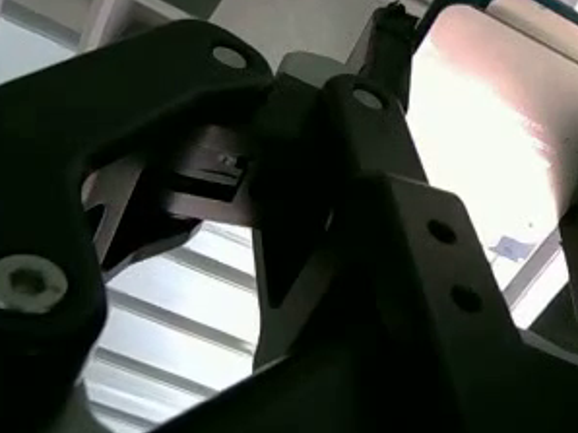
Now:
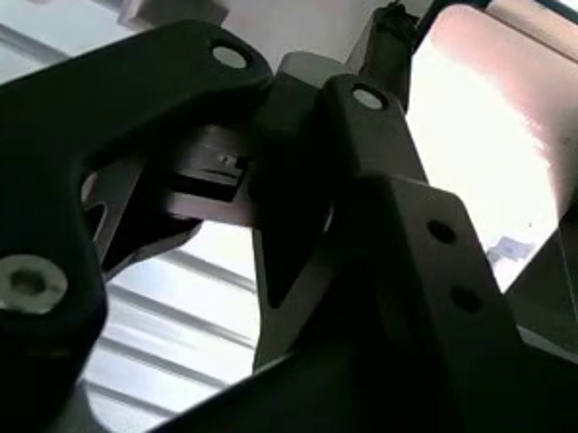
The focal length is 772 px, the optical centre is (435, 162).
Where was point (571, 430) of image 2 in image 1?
on the gripper
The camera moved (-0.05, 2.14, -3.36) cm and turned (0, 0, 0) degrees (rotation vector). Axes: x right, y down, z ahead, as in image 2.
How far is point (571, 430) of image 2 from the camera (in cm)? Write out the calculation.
Same point in image 1: it moves with the camera, so can't triangulate
Depth by eye ≈ 7.4 cm
